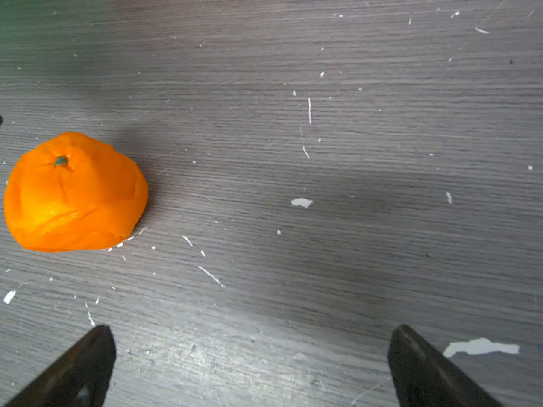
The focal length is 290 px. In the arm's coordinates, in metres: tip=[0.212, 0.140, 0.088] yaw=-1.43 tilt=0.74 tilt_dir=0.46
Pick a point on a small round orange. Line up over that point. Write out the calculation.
Small round orange: at (75, 196)
Spot straight below the gripper: (293, 300)
Gap right in the image ≈ -0.100 m
Gap up in the image ≈ 0.051 m
Image right, in the arm's axes = (cos(yaw), sin(yaw)) = (cos(-1.43), sin(-1.43)) = (0.140, -0.990)
Image up, in the arm's axes = (-sin(yaw), cos(yaw)) = (0.990, 0.140)
Move = gap right × image right + gap up × image up = -0.100 × (0.140, -0.990) + 0.051 × (0.990, 0.140) = (0.036, 0.106) m
New position = tip + move = (0.212, 0.140) + (0.036, 0.106) = (0.248, 0.246) m
Length of the move = √(0.036² + 0.106²) = 0.112 m
Already lined up (within 0.02 m)? 0.112 ≥ 0.02, so no
